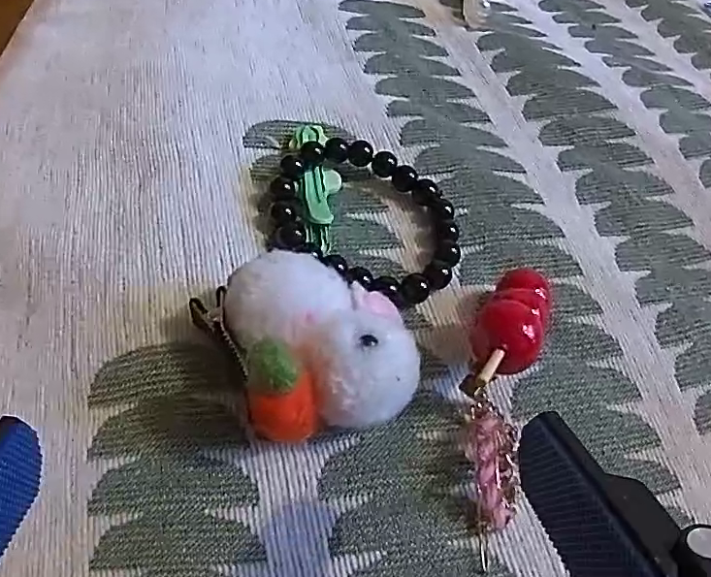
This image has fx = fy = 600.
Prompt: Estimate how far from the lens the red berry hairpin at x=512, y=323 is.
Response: 14.6 centimeters

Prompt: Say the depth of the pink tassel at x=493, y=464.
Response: 15.0 centimeters

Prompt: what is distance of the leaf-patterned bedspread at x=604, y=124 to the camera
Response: 24.3 centimeters

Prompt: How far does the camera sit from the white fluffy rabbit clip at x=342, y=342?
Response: 14.2 centimeters

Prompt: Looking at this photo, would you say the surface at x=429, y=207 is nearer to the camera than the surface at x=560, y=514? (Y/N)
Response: N

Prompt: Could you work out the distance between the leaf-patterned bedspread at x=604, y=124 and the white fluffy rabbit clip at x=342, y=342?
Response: 17.4 centimeters

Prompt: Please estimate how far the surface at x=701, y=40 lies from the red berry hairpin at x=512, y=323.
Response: 26.1 centimeters

